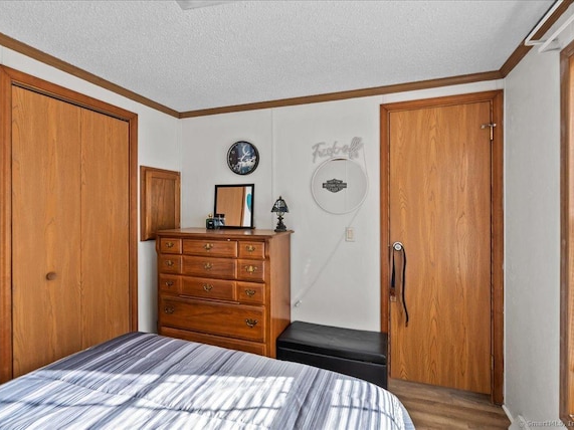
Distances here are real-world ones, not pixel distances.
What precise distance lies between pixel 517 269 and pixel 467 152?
962 millimetres

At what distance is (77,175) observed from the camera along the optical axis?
2.41 m

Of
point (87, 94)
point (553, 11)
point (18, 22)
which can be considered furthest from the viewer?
point (87, 94)

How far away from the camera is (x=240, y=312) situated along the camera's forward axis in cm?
255

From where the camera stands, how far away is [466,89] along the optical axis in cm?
252

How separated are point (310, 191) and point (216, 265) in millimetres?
1076

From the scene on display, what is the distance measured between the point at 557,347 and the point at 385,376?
3.55 feet

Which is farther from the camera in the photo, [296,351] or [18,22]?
[296,351]

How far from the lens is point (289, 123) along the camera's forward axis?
3022 mm

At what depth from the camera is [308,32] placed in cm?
187

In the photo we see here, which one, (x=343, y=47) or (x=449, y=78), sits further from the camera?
(x=449, y=78)

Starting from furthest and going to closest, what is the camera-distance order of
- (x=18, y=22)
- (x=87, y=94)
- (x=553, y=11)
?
1. (x=87, y=94)
2. (x=18, y=22)
3. (x=553, y=11)

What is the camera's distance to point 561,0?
4.88 feet

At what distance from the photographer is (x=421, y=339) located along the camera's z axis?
2664 millimetres

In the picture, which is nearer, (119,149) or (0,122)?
(0,122)

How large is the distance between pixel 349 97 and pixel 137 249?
2.38 m

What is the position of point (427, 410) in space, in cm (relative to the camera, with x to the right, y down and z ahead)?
(106, 147, 237)

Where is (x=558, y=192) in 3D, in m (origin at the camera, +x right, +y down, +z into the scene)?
(1.40, -0.12, 1.62)

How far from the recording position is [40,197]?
84.4 inches

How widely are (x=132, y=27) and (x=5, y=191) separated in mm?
1258

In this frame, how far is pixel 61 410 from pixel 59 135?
186 cm

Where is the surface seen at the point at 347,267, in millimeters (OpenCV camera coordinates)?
(543, 476, 2843)

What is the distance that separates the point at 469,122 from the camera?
8.30ft
